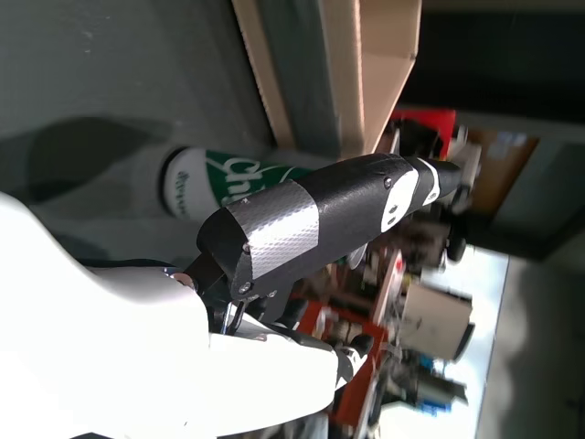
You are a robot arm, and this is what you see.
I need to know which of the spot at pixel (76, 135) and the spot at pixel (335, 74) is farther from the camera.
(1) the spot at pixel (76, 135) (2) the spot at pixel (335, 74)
(2)
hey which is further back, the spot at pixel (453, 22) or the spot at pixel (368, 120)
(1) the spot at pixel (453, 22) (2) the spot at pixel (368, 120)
(1)
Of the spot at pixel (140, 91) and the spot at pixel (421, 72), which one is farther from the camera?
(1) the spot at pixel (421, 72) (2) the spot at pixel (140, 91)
(1)
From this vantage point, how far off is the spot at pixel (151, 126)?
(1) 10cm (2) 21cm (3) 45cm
(2)
